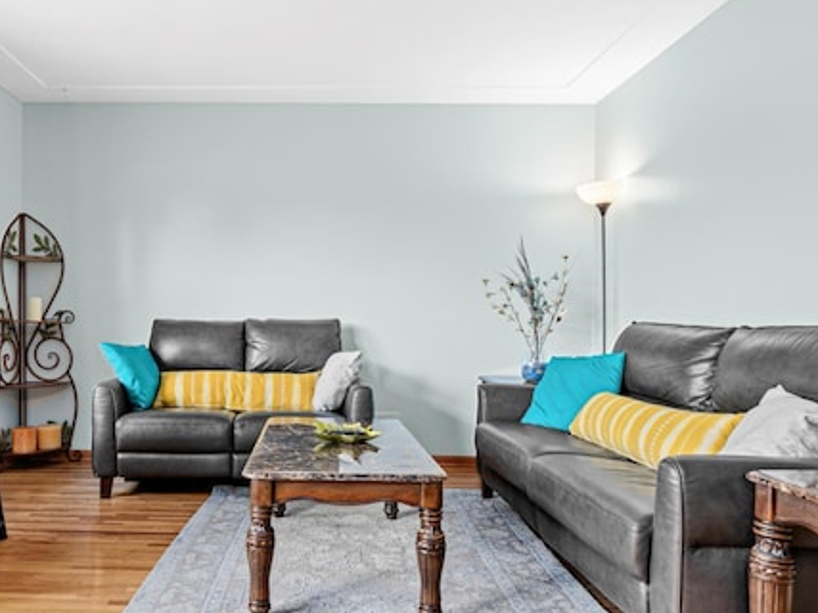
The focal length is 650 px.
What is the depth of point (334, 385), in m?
3.85
